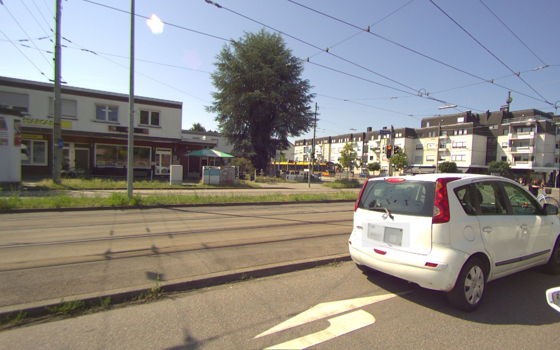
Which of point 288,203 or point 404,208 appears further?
point 288,203

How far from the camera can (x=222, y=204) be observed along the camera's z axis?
1097cm

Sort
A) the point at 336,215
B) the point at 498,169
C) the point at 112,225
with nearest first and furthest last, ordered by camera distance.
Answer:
the point at 112,225 → the point at 336,215 → the point at 498,169

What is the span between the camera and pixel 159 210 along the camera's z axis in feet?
29.8

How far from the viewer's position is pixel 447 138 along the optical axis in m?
65.7

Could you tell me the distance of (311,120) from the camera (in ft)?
133

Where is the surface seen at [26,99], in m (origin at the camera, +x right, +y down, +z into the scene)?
(-18.90, -5.49, 21.19)

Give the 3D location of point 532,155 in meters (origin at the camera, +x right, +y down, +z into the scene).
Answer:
(49.81, -4.19, 57.16)

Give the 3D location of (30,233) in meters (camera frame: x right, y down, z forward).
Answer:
(-5.01, 1.08, 5.71)

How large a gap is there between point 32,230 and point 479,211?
8.22 m

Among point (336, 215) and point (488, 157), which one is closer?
point (336, 215)

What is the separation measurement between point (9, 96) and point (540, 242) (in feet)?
96.6

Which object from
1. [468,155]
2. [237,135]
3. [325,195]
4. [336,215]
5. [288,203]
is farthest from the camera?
[468,155]

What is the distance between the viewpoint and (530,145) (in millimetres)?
56409

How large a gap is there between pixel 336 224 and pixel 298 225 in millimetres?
1172

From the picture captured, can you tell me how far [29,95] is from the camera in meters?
21.2

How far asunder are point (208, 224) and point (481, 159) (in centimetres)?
7396

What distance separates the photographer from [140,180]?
2026cm

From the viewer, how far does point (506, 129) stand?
60.2m

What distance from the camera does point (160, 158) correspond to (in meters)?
32.3

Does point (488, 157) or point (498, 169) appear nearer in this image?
point (498, 169)

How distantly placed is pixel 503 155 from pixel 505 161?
4.22 meters

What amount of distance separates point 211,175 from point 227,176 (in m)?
1.35
